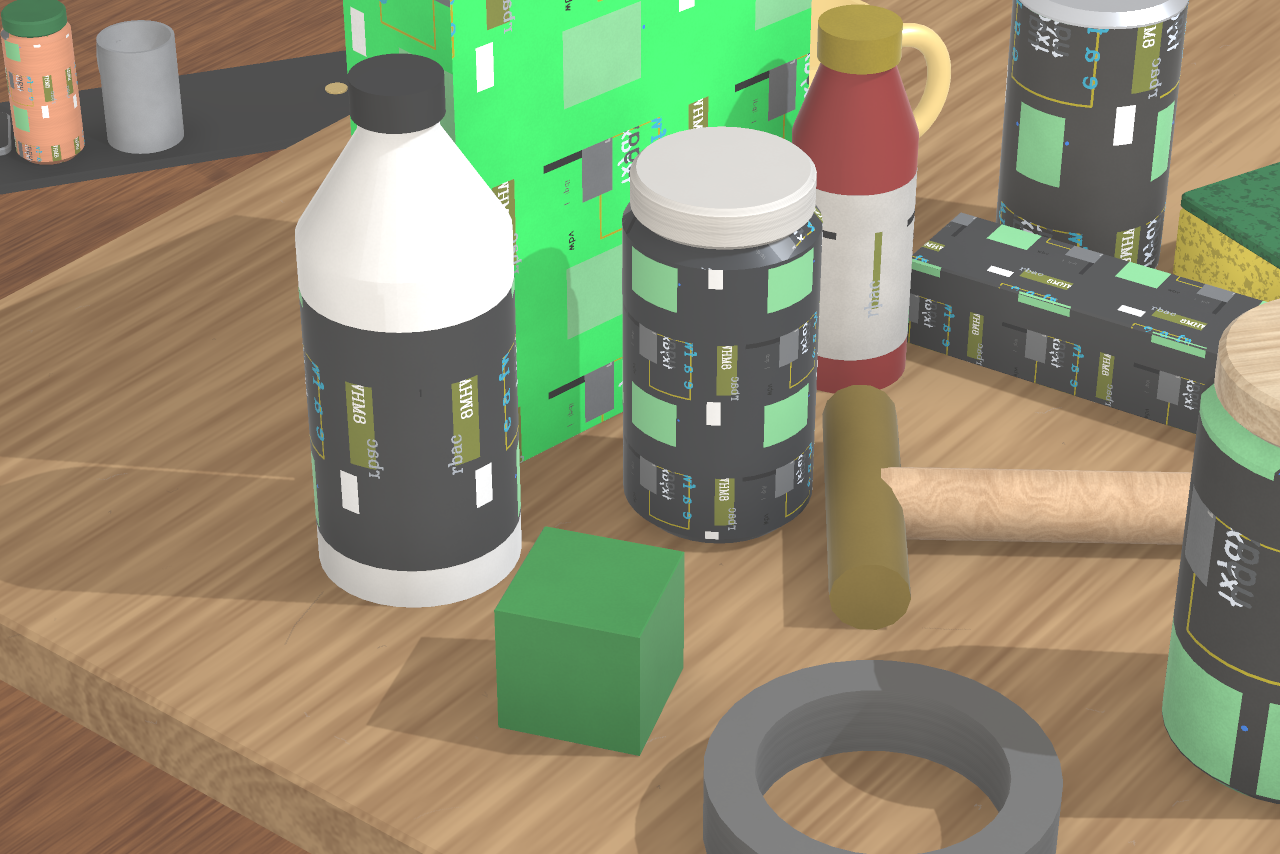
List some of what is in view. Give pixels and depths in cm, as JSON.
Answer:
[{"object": "hammer", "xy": [960, 507], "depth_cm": 97.2}, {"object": "jar", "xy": [720, 333], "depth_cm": 93.4}]

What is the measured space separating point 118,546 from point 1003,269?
13.49 inches

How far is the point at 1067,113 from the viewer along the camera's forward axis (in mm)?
1084

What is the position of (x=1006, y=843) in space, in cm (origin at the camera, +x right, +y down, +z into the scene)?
(10.5, 12.0, 82.1)

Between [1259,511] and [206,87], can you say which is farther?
[206,87]

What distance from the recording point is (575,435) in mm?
1045

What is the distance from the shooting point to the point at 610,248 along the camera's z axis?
1015mm

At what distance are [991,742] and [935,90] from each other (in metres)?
0.402

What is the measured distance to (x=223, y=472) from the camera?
102.5 centimetres

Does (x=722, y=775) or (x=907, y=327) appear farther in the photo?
(x=907, y=327)

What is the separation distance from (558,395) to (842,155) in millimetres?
133

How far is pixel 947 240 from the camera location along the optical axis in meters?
1.090

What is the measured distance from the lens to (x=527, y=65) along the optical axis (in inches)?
37.32

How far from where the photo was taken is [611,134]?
3.250 ft

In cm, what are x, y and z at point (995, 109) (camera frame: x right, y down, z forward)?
(15.7, -14.0, 126.5)

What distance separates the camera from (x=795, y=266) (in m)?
0.932

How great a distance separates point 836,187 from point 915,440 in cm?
9.7

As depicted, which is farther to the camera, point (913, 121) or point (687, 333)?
point (913, 121)
